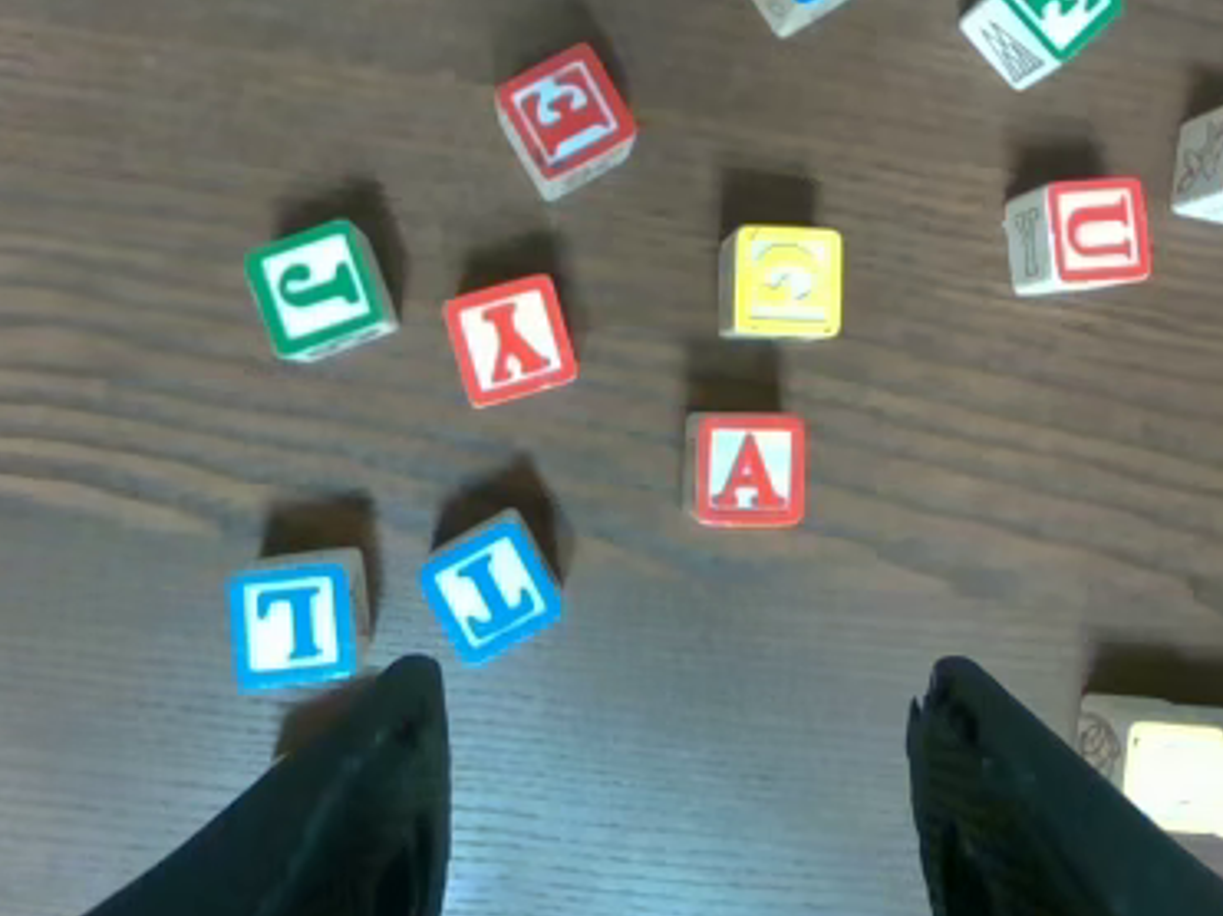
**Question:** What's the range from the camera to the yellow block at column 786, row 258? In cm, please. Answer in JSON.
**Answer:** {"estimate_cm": 30.1}

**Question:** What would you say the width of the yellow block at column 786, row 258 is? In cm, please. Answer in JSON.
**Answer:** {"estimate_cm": 3.0}

